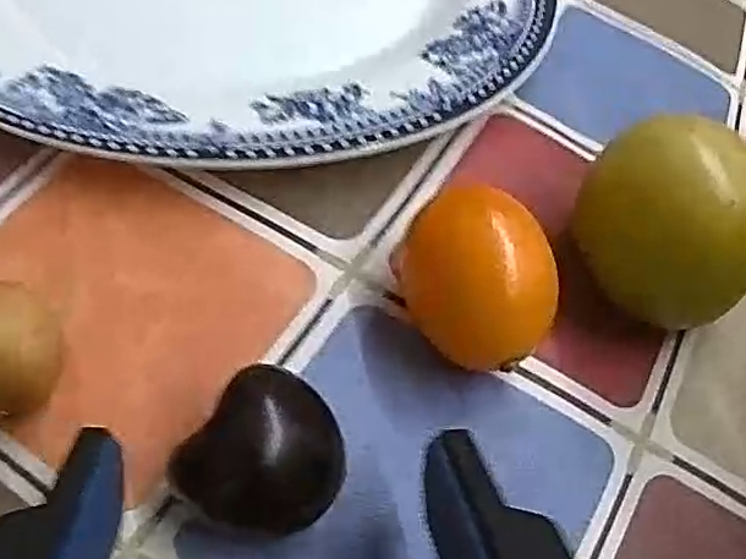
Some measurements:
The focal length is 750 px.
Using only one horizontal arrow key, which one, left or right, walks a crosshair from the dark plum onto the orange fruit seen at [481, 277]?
Right
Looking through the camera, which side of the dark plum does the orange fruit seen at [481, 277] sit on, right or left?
Right
